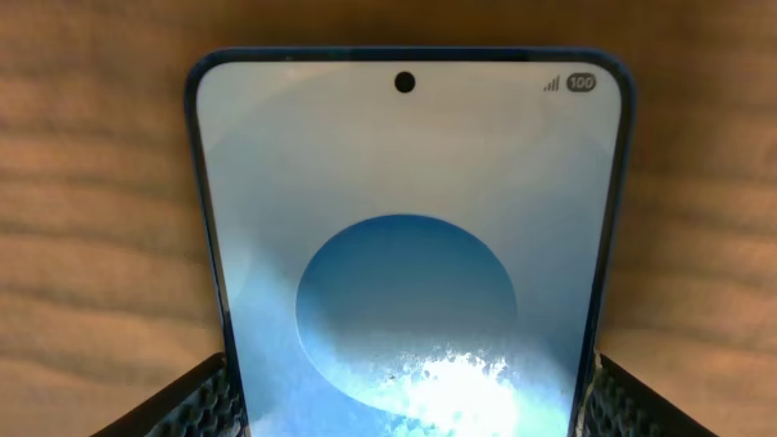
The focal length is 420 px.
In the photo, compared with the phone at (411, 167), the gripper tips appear lower.
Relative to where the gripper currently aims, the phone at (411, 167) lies 0.1 centimeters to the right and 5.2 centimeters up.
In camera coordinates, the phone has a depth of 6.8 centimeters.
